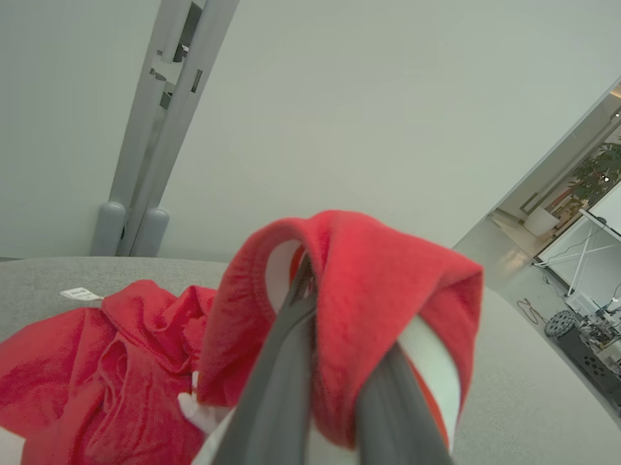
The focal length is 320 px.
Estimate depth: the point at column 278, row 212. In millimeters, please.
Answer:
Around 735 mm
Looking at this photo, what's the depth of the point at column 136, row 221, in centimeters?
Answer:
Around 61.2 cm
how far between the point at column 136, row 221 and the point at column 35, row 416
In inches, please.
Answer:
Around 18.0 in
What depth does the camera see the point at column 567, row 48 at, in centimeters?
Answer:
Around 69.2 cm
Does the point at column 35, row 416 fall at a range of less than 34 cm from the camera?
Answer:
Yes
